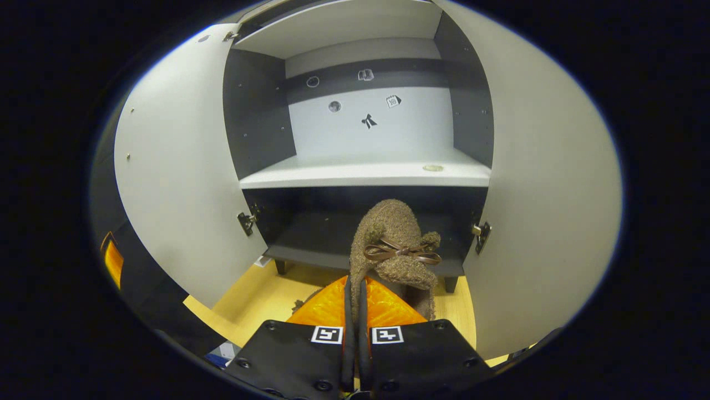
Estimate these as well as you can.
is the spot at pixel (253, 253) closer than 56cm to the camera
yes

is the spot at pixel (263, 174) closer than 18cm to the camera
no

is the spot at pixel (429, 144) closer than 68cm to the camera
yes

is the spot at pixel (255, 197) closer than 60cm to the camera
yes

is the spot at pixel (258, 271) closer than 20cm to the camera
no

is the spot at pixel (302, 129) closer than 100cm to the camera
yes

